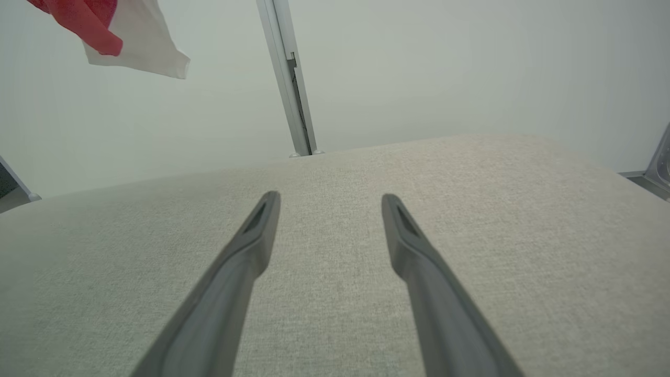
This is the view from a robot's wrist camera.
depth of the surface at column 92, row 143
Report lengths in cm.
About 71.7 centimetres
depth of the surface at column 435, row 179
Report lengths in cm.
About 29.6 centimetres
By how much does the camera's distance to the surface at column 566, row 135 exceed its distance to the surface at column 450, row 314? Report lengths in cm.
About 60.4 centimetres
